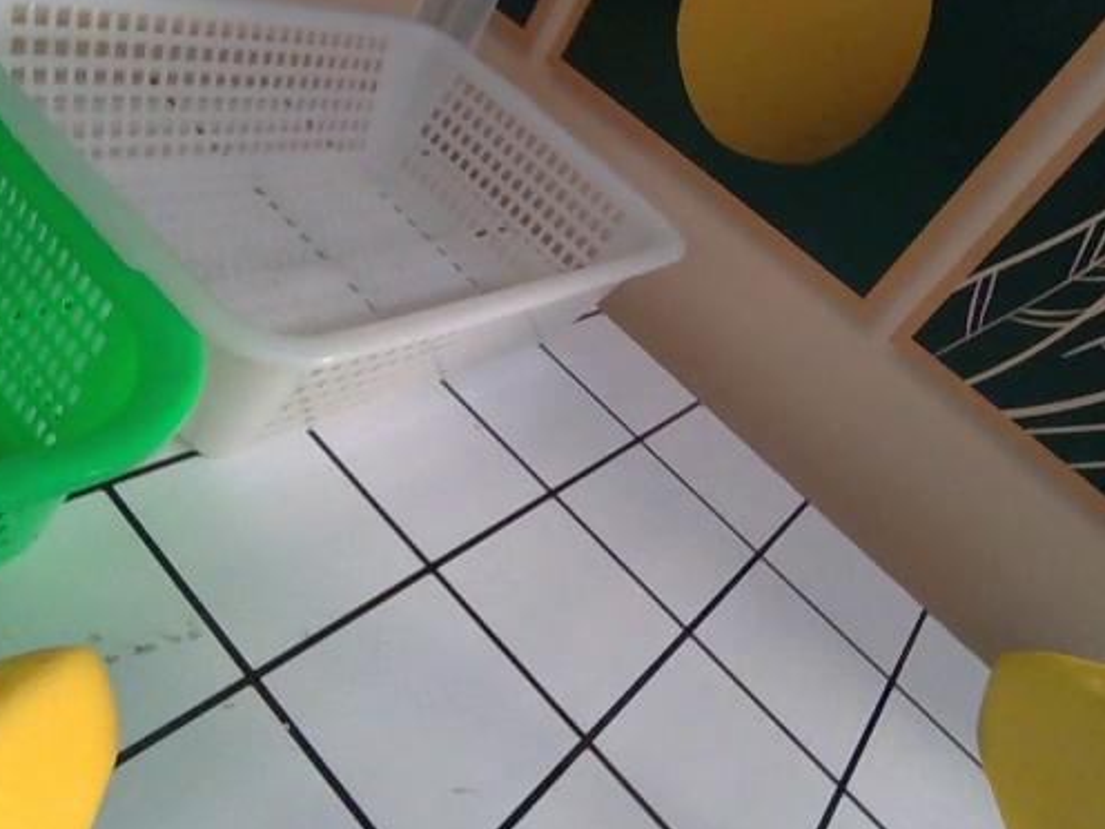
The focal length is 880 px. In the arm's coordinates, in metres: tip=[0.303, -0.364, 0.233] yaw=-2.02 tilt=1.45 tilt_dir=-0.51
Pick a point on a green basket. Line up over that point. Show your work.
Green basket: pixel (10, 368)
Going straight down, the gripper lands: below the picture
Error right in the picture ≈ -0.132 m
Error up in the picture ≈ 0.215 m
Picture right, in the arm's axes = (cos(yaw), sin(yaw)) = (cos(-2.02), sin(-2.02)) = (-0.434, -0.901)
Picture up, in the arm's axes = (-sin(yaw), cos(yaw)) = (0.901, -0.434)
Move = error right * picture right + error up * picture up = -0.132 * (-0.434, -0.901) + 0.215 * (0.901, -0.434) = (0.251, 0.026) m
Goal = tip + move = (0.303, -0.364) + (0.251, 0.026) = (0.554, -0.338) m
Length of the move = sqrt(0.251^2 + 0.026^2) = 0.252 m
Already lined up (within 0.02 m)? 0.252 >= 0.02, so no
